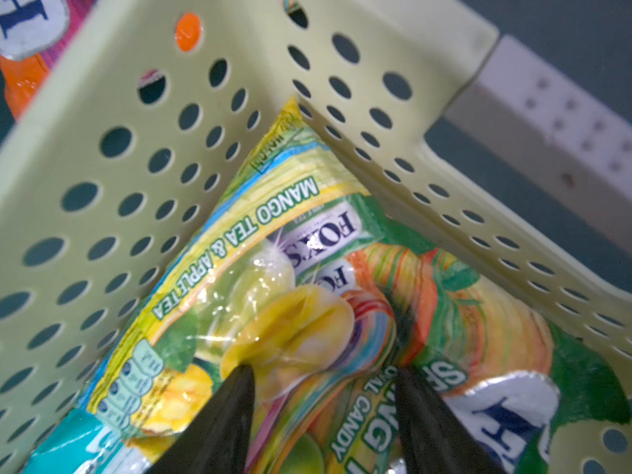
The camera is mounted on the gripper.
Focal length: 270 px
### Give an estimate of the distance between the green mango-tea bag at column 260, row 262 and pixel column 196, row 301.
~3.1 cm

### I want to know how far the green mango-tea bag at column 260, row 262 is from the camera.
It's 10.3 cm away.

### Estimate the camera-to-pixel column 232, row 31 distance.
8.2 cm, roughly.

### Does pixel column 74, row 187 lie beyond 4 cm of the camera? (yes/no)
Yes.

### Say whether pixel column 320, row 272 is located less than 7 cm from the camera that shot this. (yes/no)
No.

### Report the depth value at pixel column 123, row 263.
Depth: 11.5 cm.

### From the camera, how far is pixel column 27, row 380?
Roughly 11.3 cm.

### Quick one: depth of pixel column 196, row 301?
Roughly 10.8 cm.

